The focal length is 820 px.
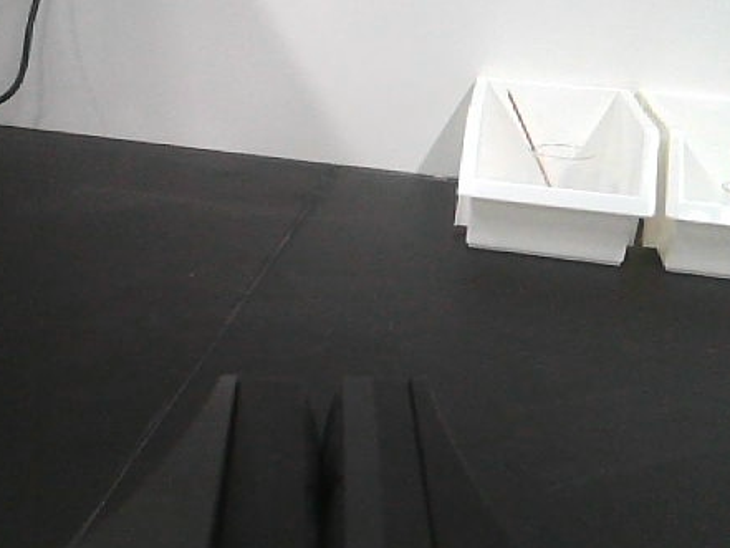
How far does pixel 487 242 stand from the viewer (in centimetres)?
70.0

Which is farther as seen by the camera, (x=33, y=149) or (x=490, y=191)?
(x=33, y=149)

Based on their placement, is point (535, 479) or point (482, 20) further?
point (482, 20)

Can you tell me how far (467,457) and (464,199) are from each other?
0.34m

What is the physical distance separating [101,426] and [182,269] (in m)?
0.21

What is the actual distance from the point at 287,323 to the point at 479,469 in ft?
0.59

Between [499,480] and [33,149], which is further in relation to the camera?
[33,149]

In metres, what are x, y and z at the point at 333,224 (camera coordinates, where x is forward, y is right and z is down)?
(0.729, -0.028, -0.045)

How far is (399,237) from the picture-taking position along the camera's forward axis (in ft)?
2.33

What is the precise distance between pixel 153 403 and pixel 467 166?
338mm

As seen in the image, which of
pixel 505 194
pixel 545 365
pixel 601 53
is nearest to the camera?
pixel 545 365

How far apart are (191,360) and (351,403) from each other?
40.5 cm

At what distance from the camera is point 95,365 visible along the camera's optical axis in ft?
1.57

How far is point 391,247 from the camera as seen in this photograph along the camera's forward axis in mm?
688

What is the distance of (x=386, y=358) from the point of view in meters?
0.52

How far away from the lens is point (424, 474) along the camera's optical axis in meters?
0.09

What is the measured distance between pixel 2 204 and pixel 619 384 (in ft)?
1.76

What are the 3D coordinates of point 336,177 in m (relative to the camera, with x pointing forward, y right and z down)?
(0.857, -0.030, -0.102)

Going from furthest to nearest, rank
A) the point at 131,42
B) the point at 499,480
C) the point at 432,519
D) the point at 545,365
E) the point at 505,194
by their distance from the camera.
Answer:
the point at 131,42 > the point at 505,194 > the point at 545,365 > the point at 499,480 > the point at 432,519

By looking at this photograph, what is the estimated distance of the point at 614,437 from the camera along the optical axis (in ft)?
1.50

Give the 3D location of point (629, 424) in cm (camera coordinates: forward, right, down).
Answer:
(47.0, 14.7, 8.4)

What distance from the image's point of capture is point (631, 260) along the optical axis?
2.317 feet

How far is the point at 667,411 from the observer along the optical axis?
0.49 metres
